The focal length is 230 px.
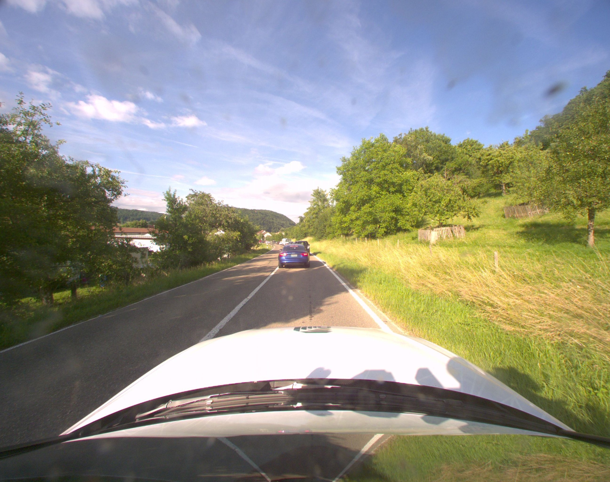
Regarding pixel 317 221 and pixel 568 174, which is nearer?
pixel 568 174

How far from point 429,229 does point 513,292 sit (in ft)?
40.2

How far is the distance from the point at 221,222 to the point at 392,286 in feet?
70.5

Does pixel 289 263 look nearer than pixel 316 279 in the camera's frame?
No

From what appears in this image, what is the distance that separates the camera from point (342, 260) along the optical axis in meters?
15.6

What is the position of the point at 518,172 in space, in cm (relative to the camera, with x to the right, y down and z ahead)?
(1615, -512, 1765)

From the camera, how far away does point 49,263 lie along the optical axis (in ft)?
17.4

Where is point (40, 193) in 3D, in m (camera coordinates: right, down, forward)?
(-6.68, -1.14, 5.68)

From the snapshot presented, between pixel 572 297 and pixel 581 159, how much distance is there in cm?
744

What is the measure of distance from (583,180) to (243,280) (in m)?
12.5

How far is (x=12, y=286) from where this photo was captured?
5535 mm

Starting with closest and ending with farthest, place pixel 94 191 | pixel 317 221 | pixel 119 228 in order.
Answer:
pixel 94 191 → pixel 119 228 → pixel 317 221

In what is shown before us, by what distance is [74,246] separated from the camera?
5946 millimetres

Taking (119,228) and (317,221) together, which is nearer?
(119,228)

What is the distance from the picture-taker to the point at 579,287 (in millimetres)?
4809

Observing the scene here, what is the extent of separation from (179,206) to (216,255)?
6.03 meters

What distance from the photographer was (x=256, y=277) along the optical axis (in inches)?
387

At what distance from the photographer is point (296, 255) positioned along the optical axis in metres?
12.5

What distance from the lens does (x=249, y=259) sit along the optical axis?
786 inches

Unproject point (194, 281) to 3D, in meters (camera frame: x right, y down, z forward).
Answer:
(-4.74, 1.69, 9.40)

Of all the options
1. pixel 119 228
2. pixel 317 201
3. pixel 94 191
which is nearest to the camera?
pixel 94 191

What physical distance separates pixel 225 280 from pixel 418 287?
692 cm

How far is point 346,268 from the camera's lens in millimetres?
11854
